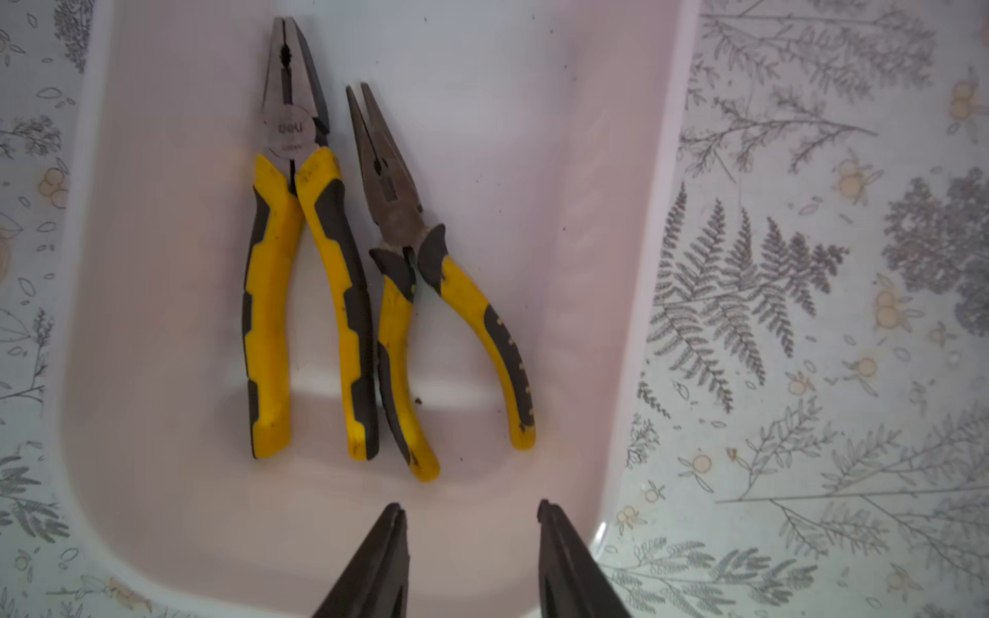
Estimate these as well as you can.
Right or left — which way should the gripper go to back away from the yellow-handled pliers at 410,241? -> right
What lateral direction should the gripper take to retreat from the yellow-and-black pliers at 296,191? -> right
